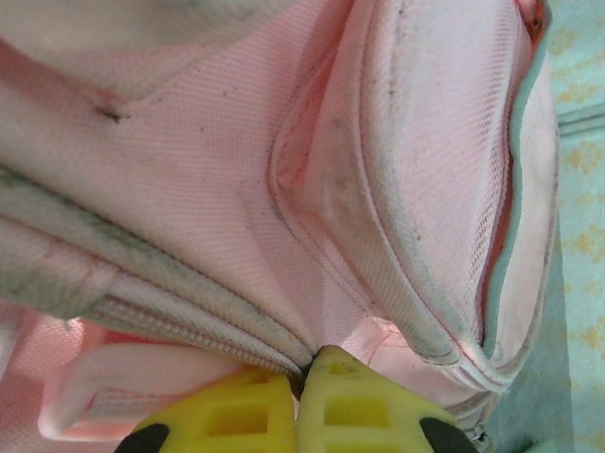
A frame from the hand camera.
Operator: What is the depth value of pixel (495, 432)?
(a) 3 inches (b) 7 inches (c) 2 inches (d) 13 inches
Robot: d
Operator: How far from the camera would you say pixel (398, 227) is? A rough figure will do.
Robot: 3 inches
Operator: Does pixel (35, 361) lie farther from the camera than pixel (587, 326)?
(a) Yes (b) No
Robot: b
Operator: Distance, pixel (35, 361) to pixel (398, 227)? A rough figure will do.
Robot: 3 inches
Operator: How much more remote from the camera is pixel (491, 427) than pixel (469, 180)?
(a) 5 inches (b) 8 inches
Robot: b
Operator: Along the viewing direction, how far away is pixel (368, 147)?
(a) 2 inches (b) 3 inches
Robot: b
